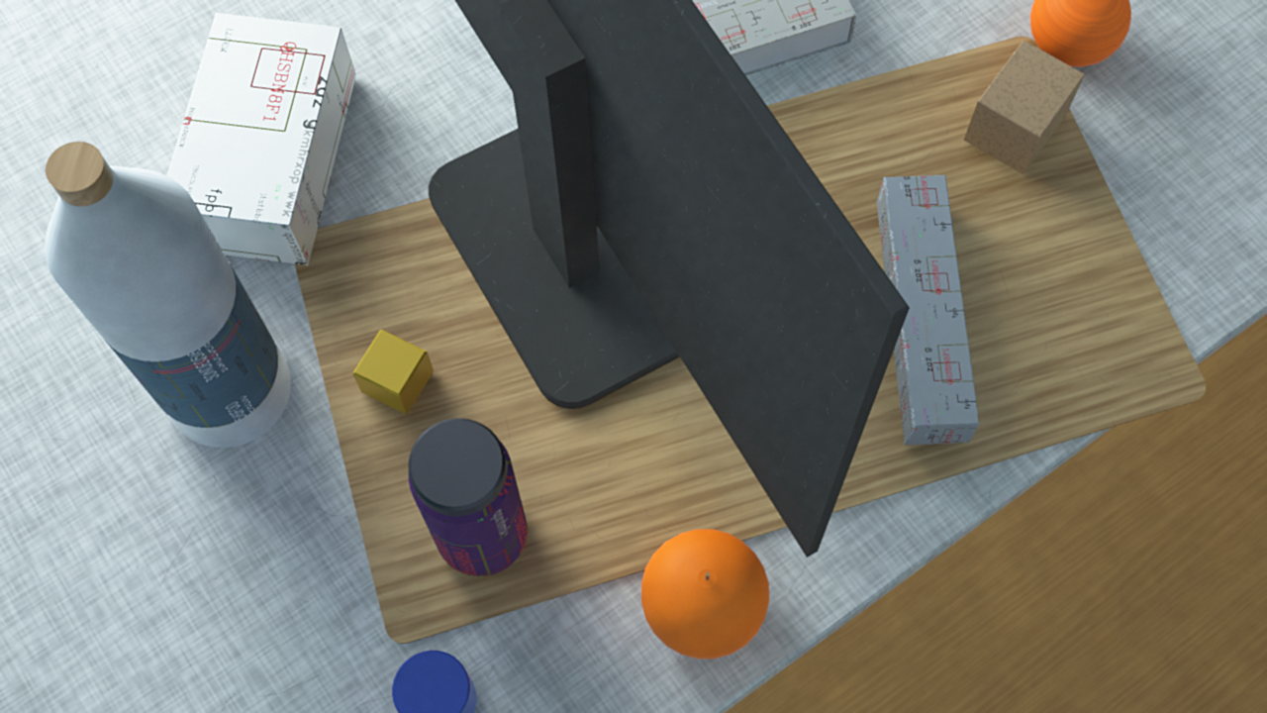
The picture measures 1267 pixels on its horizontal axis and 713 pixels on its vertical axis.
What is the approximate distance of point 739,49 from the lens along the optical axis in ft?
3.712

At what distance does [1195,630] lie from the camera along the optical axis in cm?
178.8

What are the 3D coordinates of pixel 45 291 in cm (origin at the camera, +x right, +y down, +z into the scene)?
(-42.8, -4.7, 109.9)

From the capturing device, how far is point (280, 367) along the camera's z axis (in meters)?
1.038

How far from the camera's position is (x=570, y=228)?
3.288 feet

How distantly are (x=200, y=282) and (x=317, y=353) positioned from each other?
21.3 centimetres

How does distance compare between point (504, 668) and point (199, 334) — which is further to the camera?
point (504, 668)

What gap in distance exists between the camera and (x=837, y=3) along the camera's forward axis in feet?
3.762

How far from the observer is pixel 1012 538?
1834 millimetres

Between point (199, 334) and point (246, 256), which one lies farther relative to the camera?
point (246, 256)

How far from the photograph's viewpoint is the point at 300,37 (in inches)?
43.48

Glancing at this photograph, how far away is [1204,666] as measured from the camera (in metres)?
1.771

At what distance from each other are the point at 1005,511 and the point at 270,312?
1.065 metres

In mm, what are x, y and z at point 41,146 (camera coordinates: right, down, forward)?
(-450, -160, 1146)

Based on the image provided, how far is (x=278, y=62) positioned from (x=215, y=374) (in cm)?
26.9

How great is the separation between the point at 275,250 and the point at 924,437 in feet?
1.563

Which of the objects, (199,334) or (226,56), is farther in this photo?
(226,56)

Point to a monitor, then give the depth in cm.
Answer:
[683,232], 83.1 cm
